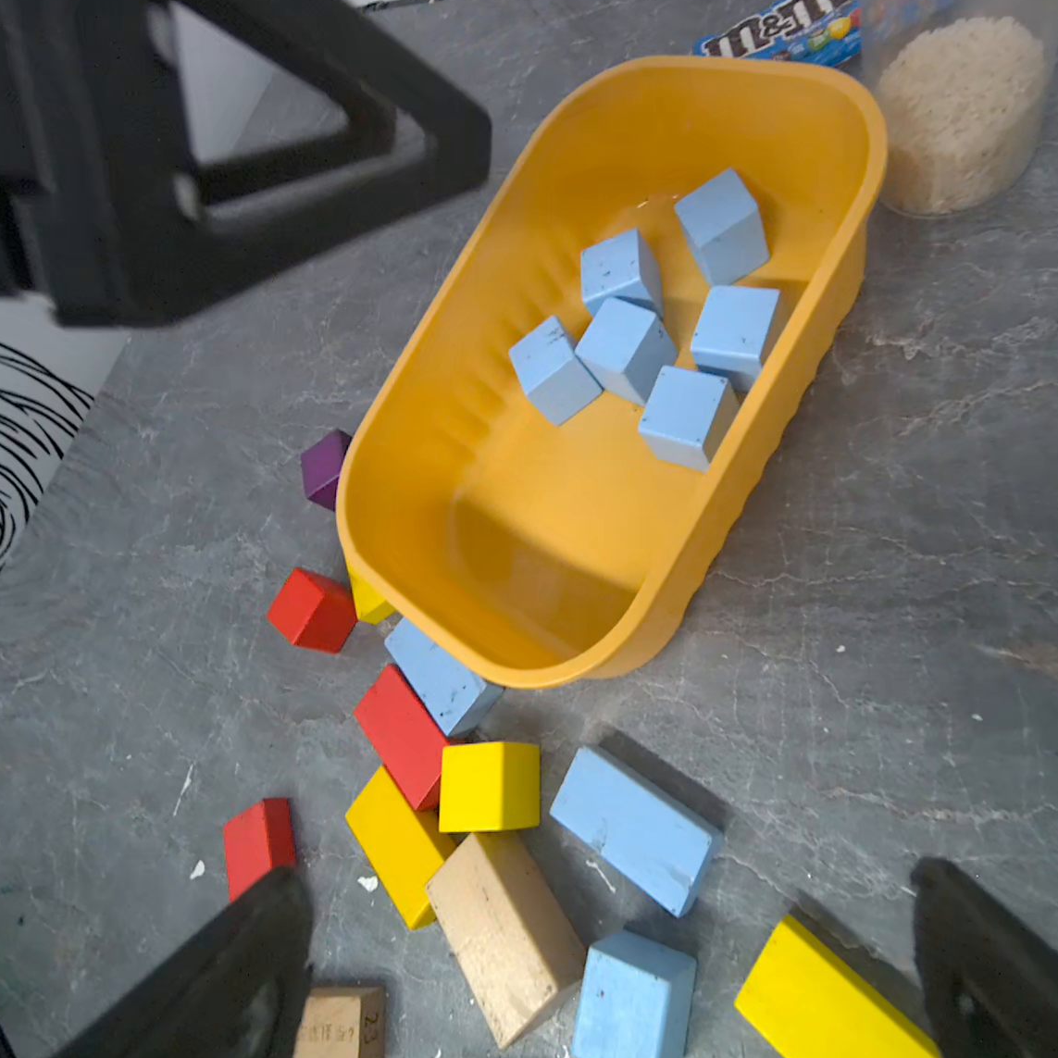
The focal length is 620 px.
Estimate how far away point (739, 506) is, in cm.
24.2
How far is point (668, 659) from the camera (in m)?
0.257
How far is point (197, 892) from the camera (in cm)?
32.3
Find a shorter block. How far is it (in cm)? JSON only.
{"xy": [633, 1010], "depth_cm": 19.6}
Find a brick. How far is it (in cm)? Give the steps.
Position in the image: (635, 827)
Edges: (565, 777), (701, 877)
Size in pixels = sqrt((701 - 565)**2 + (877 - 777)**2) = 169 px
Physical size ~ 6.0 cm
Distance = focal length * physical size / size in pixels = 620 * 6.0 / 169 = 22.0 cm
